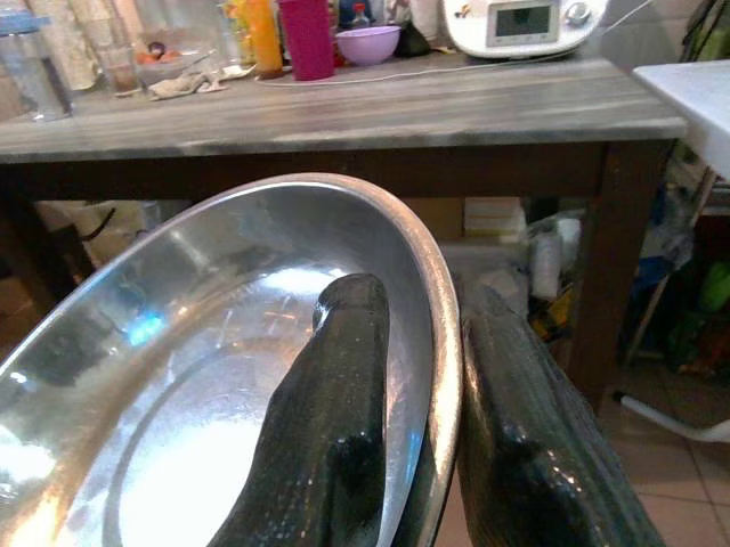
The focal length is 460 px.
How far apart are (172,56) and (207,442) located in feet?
3.73

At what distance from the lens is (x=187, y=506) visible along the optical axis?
136 mm

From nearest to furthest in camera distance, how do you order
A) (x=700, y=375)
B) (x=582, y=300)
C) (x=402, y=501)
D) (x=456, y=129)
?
1. (x=402, y=501)
2. (x=456, y=129)
3. (x=582, y=300)
4. (x=700, y=375)

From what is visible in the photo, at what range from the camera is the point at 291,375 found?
69 millimetres

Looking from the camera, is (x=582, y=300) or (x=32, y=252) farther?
(x=32, y=252)

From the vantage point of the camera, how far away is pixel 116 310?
0.18 m

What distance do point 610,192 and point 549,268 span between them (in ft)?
1.58

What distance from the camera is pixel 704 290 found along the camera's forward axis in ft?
2.91

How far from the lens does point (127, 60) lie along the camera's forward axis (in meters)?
0.95

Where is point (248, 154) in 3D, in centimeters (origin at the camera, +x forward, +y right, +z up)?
(58.1, -14.6, 13.9)

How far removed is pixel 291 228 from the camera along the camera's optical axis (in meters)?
0.17

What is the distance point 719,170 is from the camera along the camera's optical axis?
1.472 feet

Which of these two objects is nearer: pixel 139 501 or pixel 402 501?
pixel 402 501

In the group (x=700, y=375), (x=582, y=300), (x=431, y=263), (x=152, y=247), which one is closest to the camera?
(x=431, y=263)

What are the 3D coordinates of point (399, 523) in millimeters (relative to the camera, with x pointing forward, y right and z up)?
(66, 5, -37)

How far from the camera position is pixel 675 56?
3.289 ft

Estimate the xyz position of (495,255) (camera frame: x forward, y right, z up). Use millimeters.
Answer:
(1041, 296, 21)

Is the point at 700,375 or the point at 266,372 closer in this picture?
the point at 266,372

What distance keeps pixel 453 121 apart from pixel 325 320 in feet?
1.71

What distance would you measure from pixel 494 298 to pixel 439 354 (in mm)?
19

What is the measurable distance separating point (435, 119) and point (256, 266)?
44.3 cm

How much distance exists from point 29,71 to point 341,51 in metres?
0.57

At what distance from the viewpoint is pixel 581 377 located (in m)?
0.71
